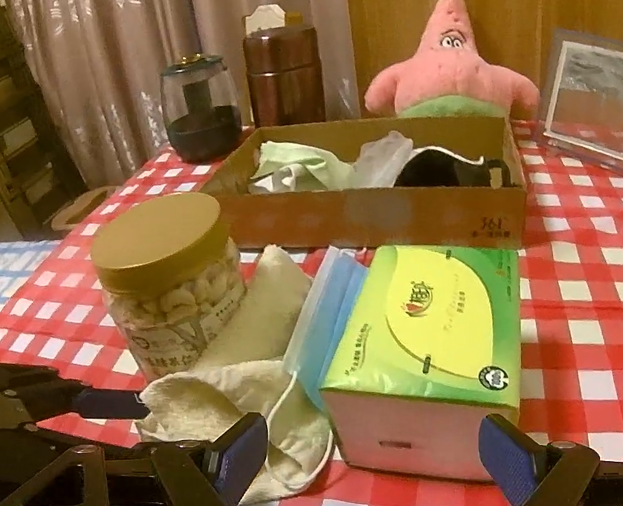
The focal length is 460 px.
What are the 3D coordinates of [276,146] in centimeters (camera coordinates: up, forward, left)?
(11.8, 50.6, 4.0)

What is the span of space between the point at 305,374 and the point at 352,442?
56 mm

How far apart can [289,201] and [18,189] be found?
2.065 meters

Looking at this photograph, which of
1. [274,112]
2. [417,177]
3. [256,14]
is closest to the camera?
[417,177]

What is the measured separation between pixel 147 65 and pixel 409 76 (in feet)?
4.946

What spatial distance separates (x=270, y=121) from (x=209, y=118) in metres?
0.109

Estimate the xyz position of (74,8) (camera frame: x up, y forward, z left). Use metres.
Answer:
(1.087, 1.644, 1.060)

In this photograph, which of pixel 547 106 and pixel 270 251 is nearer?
pixel 270 251

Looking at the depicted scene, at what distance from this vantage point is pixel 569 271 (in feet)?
1.214

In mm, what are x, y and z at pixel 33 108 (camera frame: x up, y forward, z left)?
(775, 2008, 1441)

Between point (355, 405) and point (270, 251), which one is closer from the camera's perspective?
point (355, 405)

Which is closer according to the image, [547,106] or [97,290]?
[97,290]

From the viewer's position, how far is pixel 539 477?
0.258ft

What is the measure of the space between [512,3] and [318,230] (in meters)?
0.482

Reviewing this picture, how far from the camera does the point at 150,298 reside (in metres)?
0.265

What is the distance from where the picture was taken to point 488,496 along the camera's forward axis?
0.223 metres

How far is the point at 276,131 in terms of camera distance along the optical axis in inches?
24.82

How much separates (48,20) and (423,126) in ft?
6.698

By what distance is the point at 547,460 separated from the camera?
0.081m

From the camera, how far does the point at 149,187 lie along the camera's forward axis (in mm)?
686

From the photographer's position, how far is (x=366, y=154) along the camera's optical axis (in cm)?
52.8

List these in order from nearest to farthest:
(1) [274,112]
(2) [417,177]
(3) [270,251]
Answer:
(3) [270,251] < (2) [417,177] < (1) [274,112]

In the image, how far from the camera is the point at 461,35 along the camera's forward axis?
59.5cm
